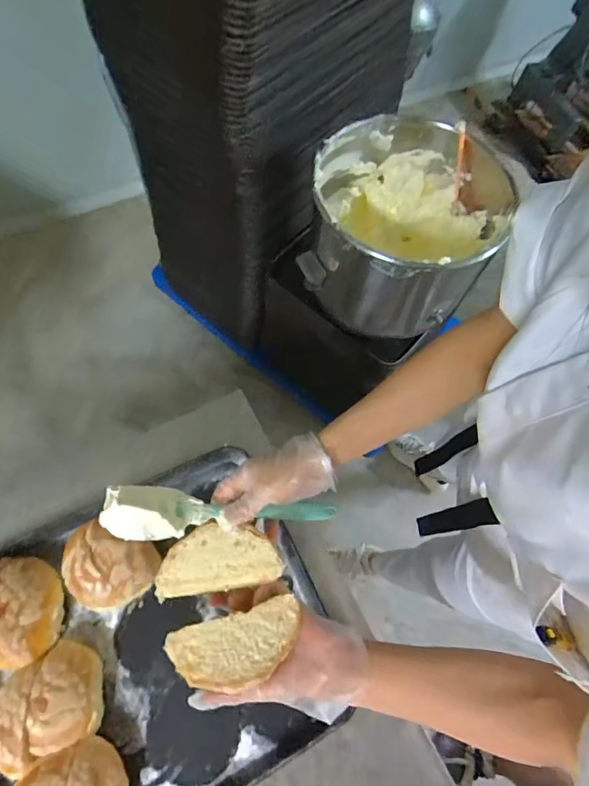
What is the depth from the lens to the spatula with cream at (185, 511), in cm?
46.1
